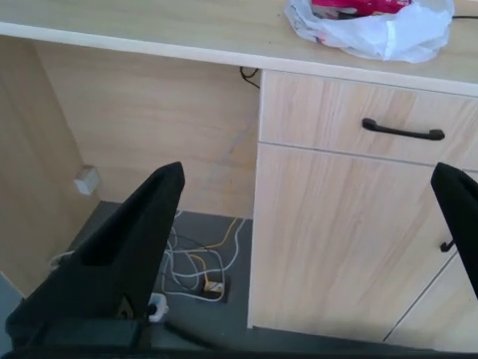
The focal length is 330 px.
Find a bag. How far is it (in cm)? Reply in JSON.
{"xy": [402, 36], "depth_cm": 42.5}
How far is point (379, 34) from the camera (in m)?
0.422
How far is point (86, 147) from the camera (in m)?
1.219
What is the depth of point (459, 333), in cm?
99.6
